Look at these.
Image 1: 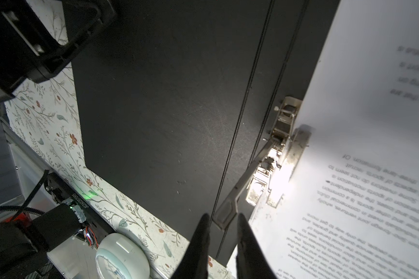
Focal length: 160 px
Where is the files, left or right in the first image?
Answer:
right
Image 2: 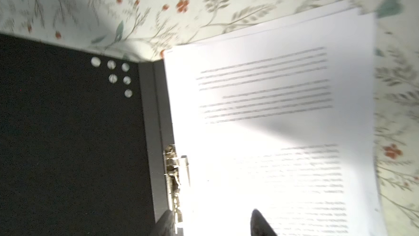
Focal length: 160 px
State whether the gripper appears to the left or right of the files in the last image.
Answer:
left
